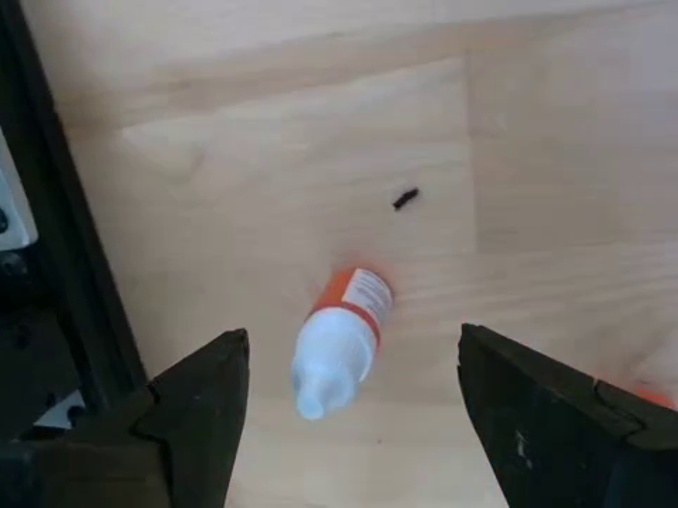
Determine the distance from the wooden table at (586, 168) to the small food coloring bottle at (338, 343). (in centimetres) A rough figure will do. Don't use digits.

Seven centimetres

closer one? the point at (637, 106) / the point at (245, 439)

The point at (637, 106)

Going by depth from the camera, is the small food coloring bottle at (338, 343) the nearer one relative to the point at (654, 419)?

Nope

